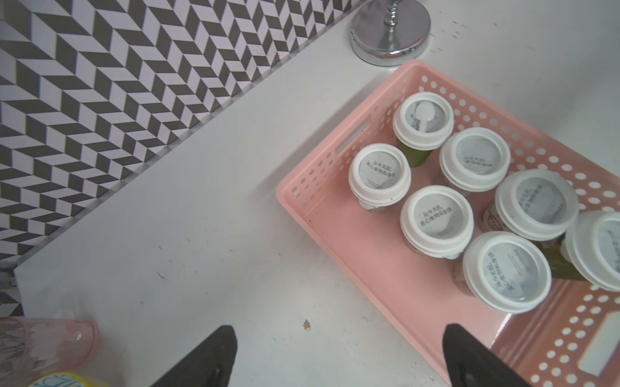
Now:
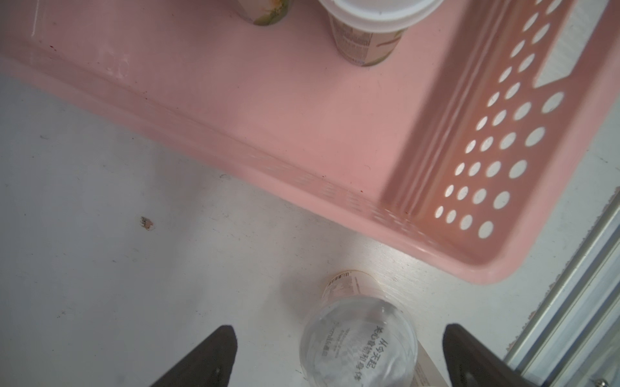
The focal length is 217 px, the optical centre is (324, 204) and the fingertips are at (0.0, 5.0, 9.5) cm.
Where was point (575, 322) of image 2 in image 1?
out of view
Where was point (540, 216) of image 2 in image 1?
out of view
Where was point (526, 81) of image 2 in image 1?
[574, 358]
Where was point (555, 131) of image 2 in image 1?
out of view
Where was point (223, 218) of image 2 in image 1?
[354, 344]
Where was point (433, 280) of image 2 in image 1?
out of view
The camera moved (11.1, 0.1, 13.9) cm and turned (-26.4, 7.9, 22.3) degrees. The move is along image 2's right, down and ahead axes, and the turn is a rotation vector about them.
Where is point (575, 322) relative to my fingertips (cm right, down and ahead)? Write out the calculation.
Match in image 1: out of view, so can't triangulate
Estimated depth: about 18.5 cm
Right of the camera: about 21.5 cm
Down from the camera: about 9.4 cm
From the fingertips = (right, down, depth) - fingertips = (21.5, 9.4, 18.5) - (0.0, 5.0, 9.5) = (21.5, 4.4, 9.0) cm
Would closing now pinch that exact spot? no
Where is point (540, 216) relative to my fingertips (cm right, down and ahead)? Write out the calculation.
Match in image 1: out of view, so can't triangulate
Estimated depth: about 9.3 cm
Right of the camera = (x - centre x) * depth / focal length = (540 - 324) * 9.3 / 217 = 9.3 cm
Down from the camera = (y - centre y) * depth / focal length = (216 - 204) * 9.3 / 217 = 0.5 cm
From the fingertips = (right, down, depth) - fingertips = (9.3, 0.5, 9.3) - (0.0, 5.0, 9.5) = (9.3, -4.5, -0.2) cm
Would closing now pinch that exact spot? no
